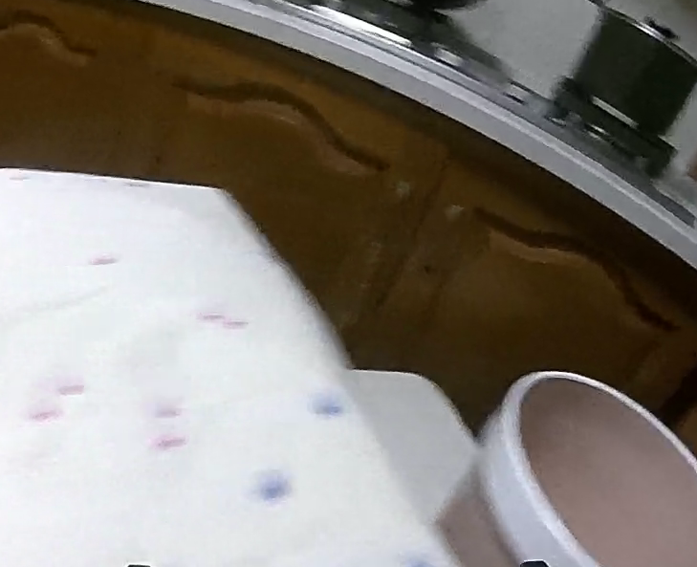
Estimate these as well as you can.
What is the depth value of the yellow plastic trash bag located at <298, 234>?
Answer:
not in view
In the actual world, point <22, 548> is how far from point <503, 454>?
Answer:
9.6 inches
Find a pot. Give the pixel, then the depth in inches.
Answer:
<638, 64>, 32.6 inches
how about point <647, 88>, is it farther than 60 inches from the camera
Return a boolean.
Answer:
false
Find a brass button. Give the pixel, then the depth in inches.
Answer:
no brass button in this image
